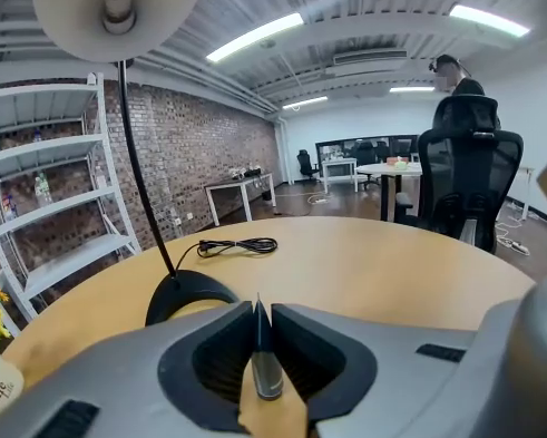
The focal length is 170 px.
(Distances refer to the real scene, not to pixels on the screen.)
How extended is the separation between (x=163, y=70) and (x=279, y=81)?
8.558 ft

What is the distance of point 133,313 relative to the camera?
21.4 centimetres

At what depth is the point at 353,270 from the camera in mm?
281

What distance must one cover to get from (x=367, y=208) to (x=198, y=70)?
11.577 feet

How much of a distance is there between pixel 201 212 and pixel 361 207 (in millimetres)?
2726

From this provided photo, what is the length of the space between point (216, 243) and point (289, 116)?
18.650 feet

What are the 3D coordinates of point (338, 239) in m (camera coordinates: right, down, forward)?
(0.155, 0.048, 0.394)

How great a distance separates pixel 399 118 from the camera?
386.0 cm

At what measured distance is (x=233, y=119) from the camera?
3.402 metres

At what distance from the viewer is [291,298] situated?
0.798ft

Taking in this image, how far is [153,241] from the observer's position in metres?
1.834

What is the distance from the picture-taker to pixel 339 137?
467.3cm

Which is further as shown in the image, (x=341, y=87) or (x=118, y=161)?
(x=341, y=87)

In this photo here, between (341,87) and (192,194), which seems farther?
(341,87)

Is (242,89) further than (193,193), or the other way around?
(242,89)

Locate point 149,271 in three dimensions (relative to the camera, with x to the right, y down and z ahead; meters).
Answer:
(-0.302, 0.131, 0.343)

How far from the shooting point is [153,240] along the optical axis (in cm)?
183.5
